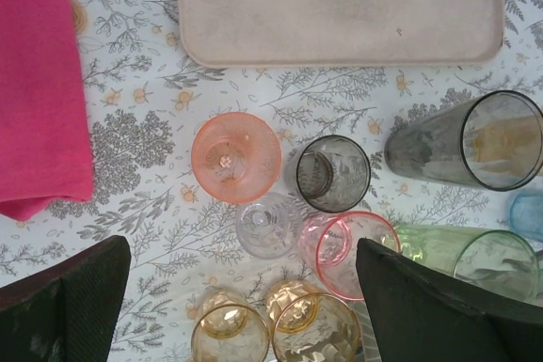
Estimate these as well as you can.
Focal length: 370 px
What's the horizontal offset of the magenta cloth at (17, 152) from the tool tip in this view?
left by 0.210 m
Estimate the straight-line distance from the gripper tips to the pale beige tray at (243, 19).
0.328 m
